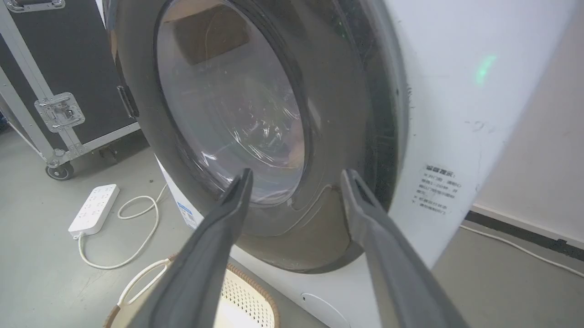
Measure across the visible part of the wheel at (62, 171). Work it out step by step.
Actual span ≈ 10.8 cm
Endpoints: (48, 174), (73, 169)
Span in pixels = √((73 - 48)² + (174 - 169)²) = 25 px
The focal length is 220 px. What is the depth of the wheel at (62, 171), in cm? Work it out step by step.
Distance = focal length · actual span / span in pixels = 220 · 10.8 / 25 = 95.0 cm
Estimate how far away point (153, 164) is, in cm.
107.8
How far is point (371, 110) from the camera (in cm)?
15.2
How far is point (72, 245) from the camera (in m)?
0.708
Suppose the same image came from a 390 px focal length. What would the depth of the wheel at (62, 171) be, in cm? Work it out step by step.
Distance = focal length · actual span / span in pixels = 390 · 10.8 / 25 = 168.5 cm
